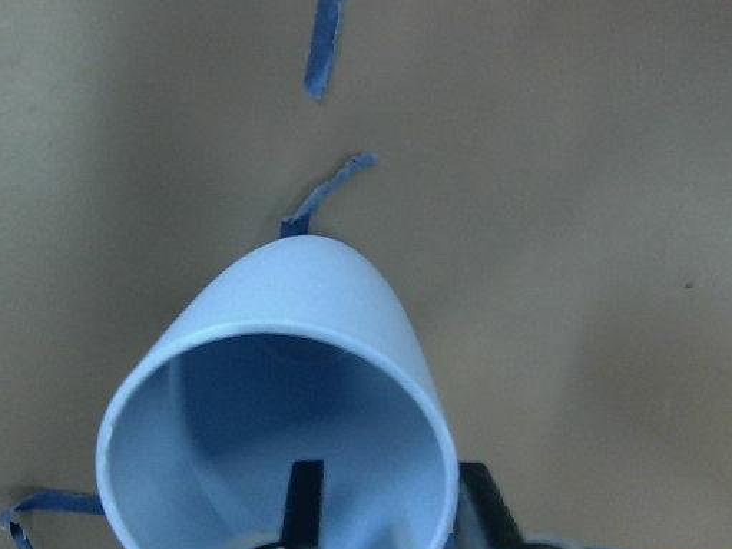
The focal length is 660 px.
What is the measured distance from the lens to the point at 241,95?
0.217m

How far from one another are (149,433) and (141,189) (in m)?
0.101

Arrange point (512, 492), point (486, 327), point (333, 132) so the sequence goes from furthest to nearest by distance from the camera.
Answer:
1. point (512, 492)
2. point (486, 327)
3. point (333, 132)

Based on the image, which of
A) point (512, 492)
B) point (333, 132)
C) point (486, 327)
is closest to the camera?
point (333, 132)

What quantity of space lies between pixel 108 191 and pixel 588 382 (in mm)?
195

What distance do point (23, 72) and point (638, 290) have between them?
22.9cm

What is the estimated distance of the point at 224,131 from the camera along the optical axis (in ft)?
0.725

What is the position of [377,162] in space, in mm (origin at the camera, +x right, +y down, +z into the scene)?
(4, -39, 230)

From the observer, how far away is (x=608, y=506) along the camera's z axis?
11.40 inches

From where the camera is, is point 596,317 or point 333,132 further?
point 596,317

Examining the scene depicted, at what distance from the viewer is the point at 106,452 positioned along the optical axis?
129 mm

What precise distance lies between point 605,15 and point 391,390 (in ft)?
0.462

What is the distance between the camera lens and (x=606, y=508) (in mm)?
290

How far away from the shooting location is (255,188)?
0.749 ft

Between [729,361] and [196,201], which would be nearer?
[196,201]

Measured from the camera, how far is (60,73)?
0.210 meters

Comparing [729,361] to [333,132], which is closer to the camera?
[333,132]

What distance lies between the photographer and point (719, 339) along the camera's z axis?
266 millimetres

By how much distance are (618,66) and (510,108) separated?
0.125 ft

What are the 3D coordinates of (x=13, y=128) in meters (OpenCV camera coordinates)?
(-0.116, -0.048, 0.214)

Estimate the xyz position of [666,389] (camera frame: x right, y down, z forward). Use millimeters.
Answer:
(120, 46, 272)

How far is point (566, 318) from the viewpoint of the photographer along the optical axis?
25.7 cm

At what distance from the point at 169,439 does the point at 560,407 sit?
16.6cm
